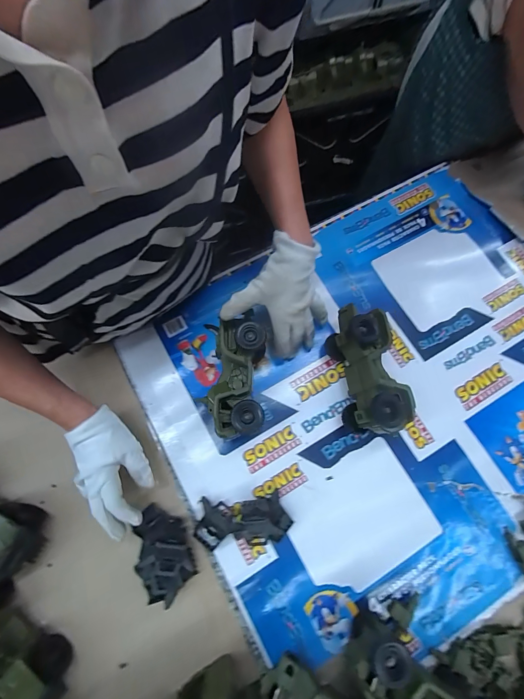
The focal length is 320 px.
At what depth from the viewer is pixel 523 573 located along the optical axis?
42.7 cm

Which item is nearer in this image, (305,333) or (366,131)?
(305,333)

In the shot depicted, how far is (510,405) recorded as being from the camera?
504 millimetres

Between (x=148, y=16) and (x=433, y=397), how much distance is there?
0.534 metres

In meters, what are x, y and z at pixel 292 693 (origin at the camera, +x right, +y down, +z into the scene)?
(0.034, 0.384, 0.355)

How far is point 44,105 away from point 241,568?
1.670 ft

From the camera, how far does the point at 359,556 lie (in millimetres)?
438

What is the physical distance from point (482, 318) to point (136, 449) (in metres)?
0.588

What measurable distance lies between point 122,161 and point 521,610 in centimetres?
67.3

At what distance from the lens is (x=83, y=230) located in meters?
0.231

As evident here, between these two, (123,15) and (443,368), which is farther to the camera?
(443,368)

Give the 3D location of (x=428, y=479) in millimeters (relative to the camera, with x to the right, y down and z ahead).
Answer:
(247, 192, 471)

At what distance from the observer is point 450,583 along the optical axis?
1.435 ft

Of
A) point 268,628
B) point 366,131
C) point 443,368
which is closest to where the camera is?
point 268,628

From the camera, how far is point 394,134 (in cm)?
67.4

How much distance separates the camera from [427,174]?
2.023 ft

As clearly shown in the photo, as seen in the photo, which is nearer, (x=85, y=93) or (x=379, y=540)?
(x=85, y=93)

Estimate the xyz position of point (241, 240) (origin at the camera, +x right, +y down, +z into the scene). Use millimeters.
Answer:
(-71, -381, 1115)

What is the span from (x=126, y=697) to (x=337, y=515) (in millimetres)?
340

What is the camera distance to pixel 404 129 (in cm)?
63.1

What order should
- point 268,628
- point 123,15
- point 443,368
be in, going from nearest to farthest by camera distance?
point 123,15, point 268,628, point 443,368

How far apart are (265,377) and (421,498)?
288 mm

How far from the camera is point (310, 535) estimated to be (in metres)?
0.446
